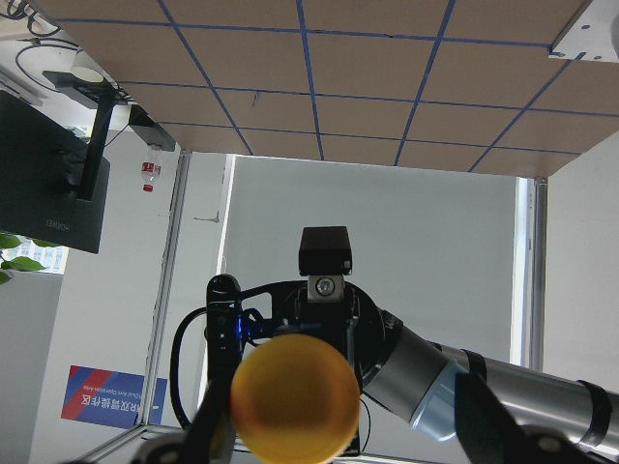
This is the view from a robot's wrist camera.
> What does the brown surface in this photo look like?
Brown with a grid of dark blue lines
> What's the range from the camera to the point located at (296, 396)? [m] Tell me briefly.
Roughly 0.15 m.
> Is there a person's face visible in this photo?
No, there isn't.
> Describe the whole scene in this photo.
A round orange object is close to the camera, in front of a black gripper and a silver robot arm. Behind them are pale wall panels with metal frames, and a brown surface with blue grid lines fills the top. A black monitor and a blue and red sign are on the left, and the view seems to be upside down.
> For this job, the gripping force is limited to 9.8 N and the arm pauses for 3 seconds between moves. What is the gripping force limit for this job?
9.8 N
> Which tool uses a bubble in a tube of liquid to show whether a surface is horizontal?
A spirit level
